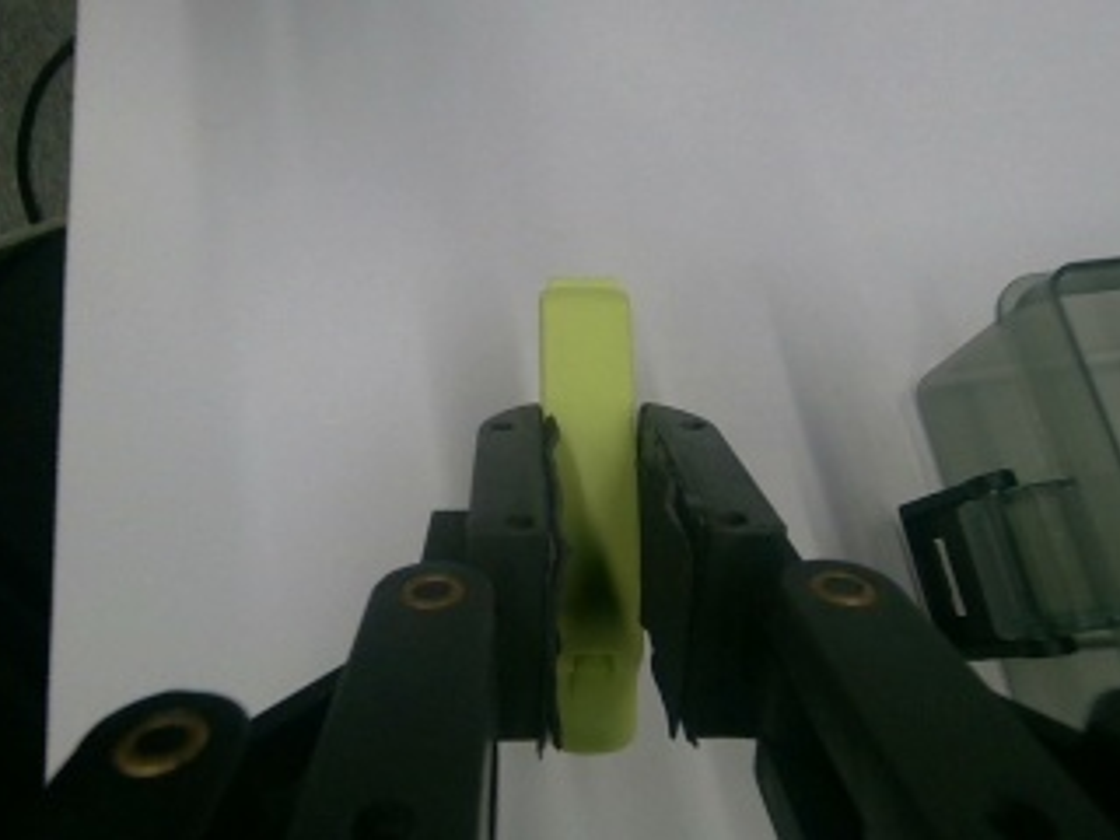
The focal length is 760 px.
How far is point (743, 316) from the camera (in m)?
0.149
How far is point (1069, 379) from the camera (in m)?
0.103
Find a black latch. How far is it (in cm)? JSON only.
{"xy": [960, 551], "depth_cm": 11.9}
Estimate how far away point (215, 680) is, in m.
0.125
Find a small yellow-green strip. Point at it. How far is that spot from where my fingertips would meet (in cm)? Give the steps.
Where the fingertips would meet: pixel (584, 464), depth ≈ 11.2 cm
Small yellow-green strip: pixel (586, 351), depth ≈ 9.1 cm
Ahead = object depth - fingertip depth = 9.1 - 11.2 = -2.1 cm
Right of the fingertips ≈ -0.1 cm
Down from the fingertips ≈ -1.5 cm
Distance = √(ahead² + right² + down²) = √((-2.1)² + (-0.1)² + (-1.5)²) = 2.6 cm
